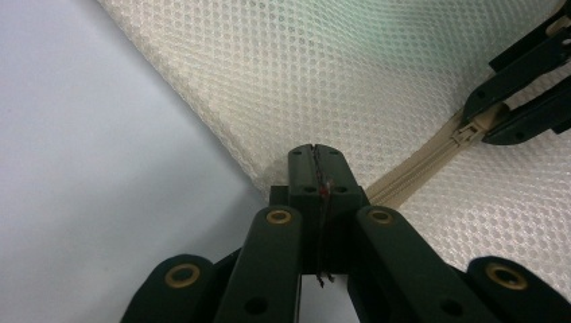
depth to the point at x=300, y=58:
13.4 cm.
the point at x=135, y=167 distance from viewpoint:
10.9 cm.
measured distance the slider at x=470, y=132 to the zipper at x=404, y=178:
4.8 cm.
range delta the slider at x=470, y=132 minus the zipper at x=404, y=178:
2.2 cm.
